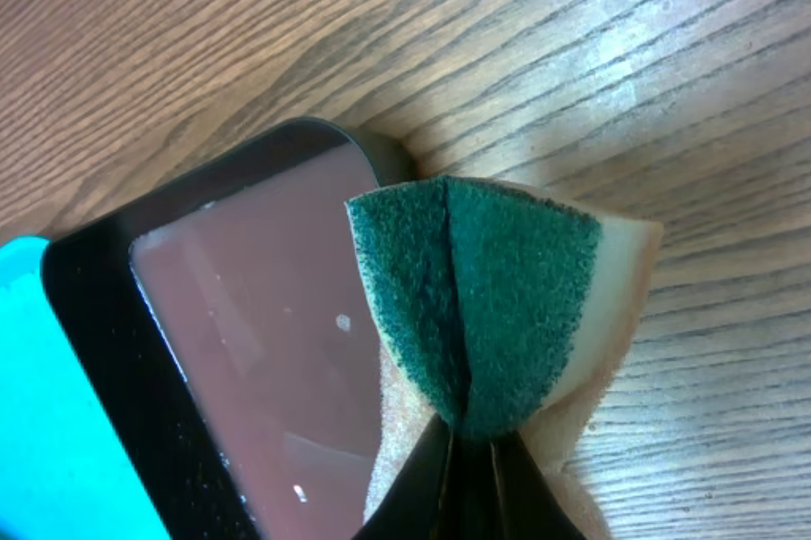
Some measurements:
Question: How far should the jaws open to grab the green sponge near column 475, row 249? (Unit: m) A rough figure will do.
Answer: About 0.04 metres.

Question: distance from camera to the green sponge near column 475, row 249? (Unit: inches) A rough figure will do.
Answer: About 3 inches.

